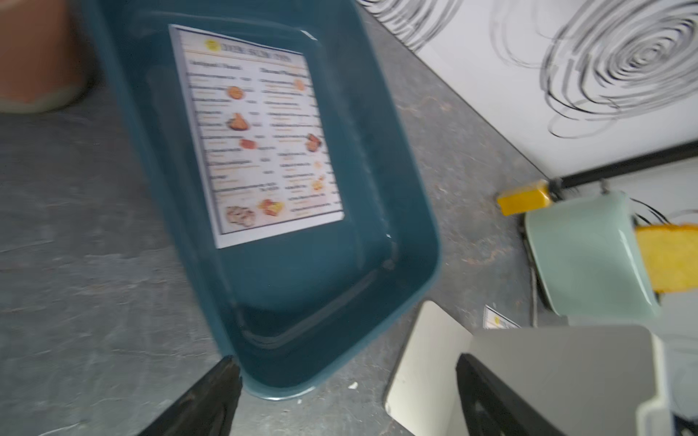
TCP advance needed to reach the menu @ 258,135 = 0.209 meters
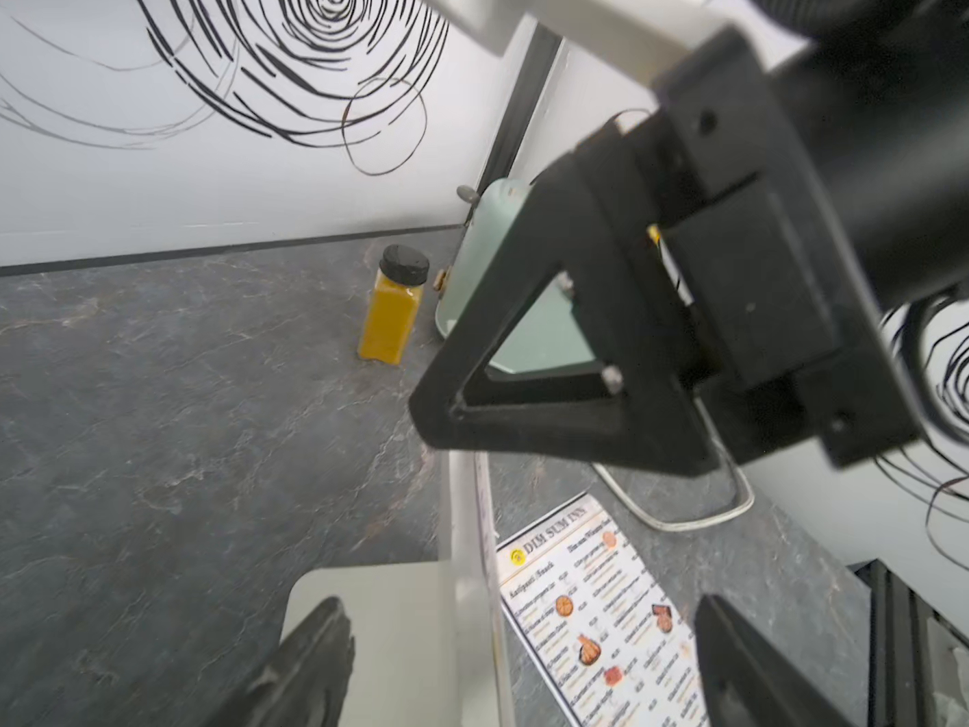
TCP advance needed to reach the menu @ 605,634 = 0.161 meters
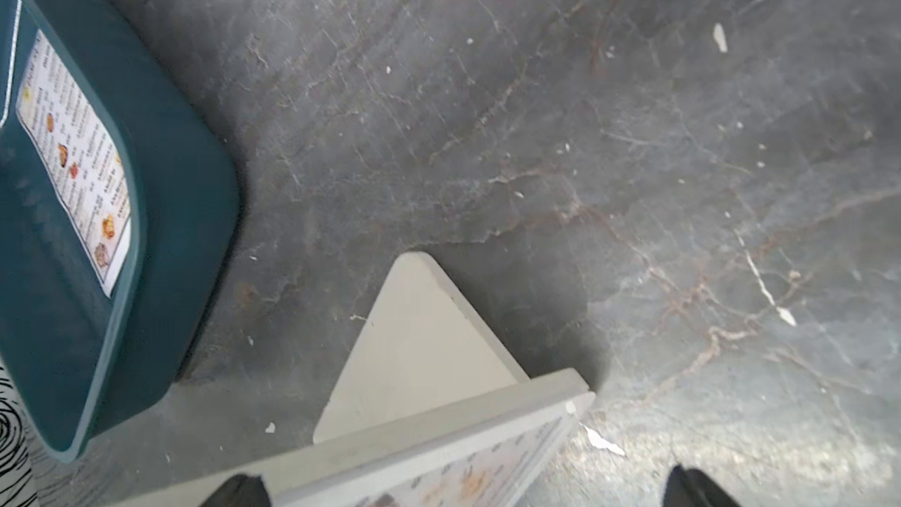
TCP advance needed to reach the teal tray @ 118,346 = 0.149 meters
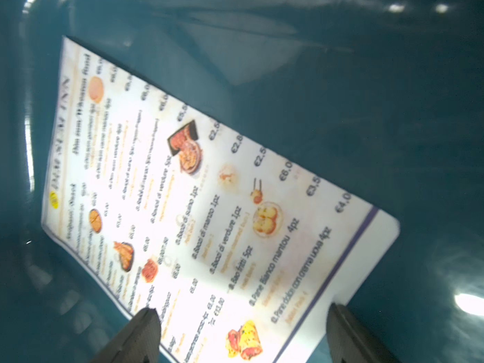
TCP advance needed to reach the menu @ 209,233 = 0.029 meters
